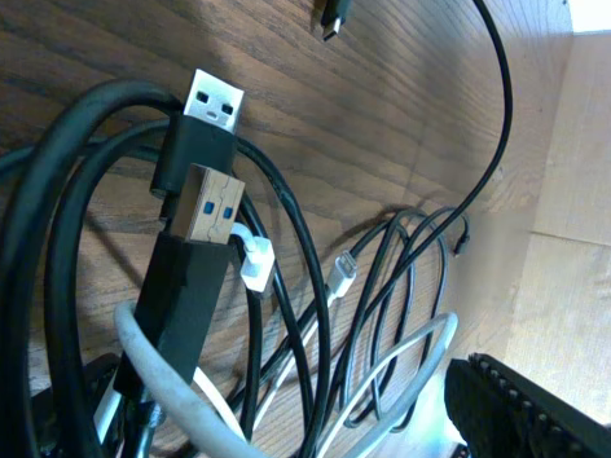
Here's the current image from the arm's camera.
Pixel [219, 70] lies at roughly 5 inches from the camera.
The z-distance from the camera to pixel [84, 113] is 3 inches.
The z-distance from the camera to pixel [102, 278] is 4 inches.
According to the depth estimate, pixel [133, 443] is 3 inches from the camera.
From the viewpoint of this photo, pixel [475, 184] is 17 inches away.
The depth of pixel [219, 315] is 6 inches.
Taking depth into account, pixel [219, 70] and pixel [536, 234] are 38 inches apart.
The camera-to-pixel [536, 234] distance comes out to 36 inches.
